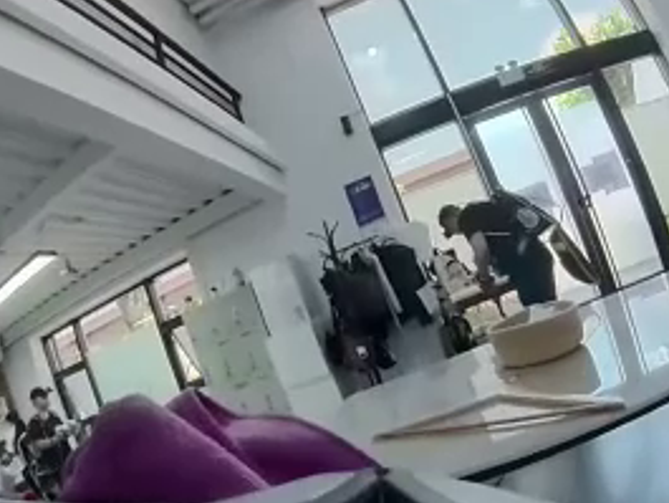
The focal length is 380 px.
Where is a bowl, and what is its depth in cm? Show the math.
Location: (541, 337)
Edge pixels: (493, 347), (581, 323)
Apparent size = sqrt((581 - 493)^2 + (347 - 323)^2) = 91 px
Real size ≈ 19.6 cm
Distance = focal length * real size / apparent size = 380 * 19.6 / 91 = 81.8 cm
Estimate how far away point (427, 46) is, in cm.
398.6
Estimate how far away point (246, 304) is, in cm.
359.3
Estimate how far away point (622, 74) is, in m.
3.640
